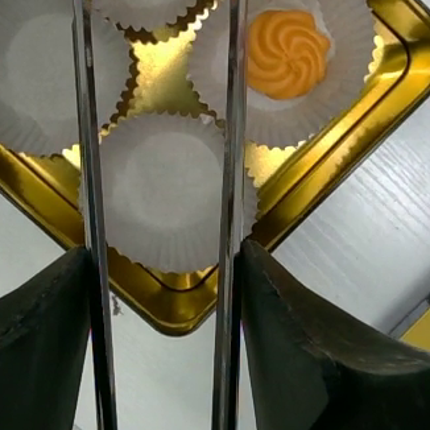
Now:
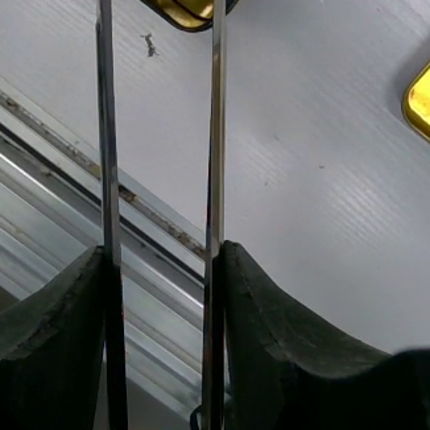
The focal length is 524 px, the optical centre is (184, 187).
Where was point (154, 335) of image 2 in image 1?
out of view
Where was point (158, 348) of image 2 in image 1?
out of view
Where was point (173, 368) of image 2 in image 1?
out of view
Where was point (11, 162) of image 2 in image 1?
out of view
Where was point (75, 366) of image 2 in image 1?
on the gripper
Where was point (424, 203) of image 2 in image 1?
out of view
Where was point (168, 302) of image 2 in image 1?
out of view
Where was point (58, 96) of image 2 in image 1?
hidden
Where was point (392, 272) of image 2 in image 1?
out of view
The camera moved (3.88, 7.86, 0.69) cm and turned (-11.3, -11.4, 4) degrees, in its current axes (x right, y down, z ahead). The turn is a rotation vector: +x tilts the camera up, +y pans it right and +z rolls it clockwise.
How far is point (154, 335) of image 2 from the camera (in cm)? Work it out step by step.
Match in image 1: out of view, so can't triangulate
Estimated depth ≈ 35.9 cm
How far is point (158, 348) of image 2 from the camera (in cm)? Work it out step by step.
Match in image 1: out of view, so can't triangulate
Estimated depth ≈ 36.3 cm
